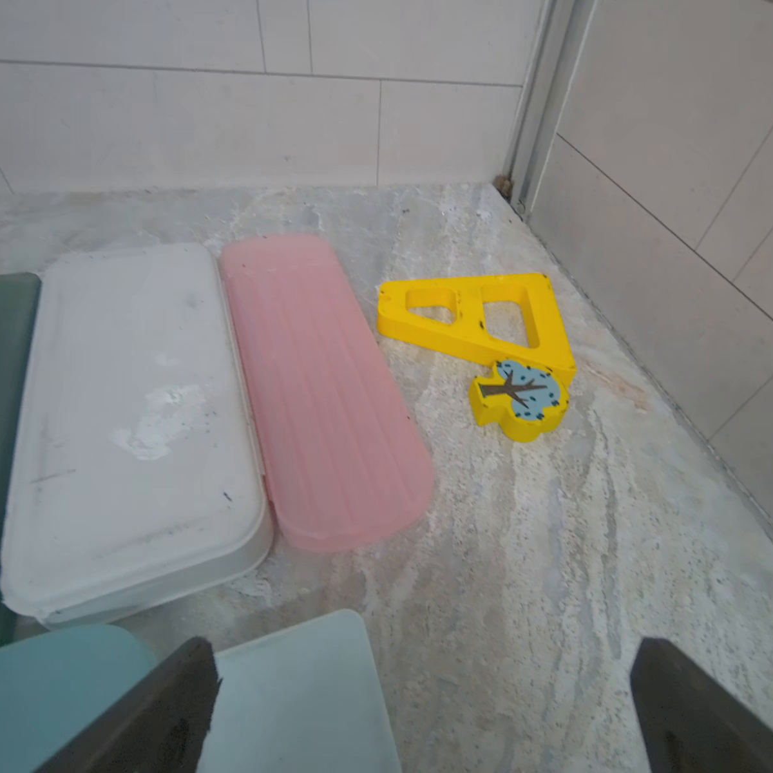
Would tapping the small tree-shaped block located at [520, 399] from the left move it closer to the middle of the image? no
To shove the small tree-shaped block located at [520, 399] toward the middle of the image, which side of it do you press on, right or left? right
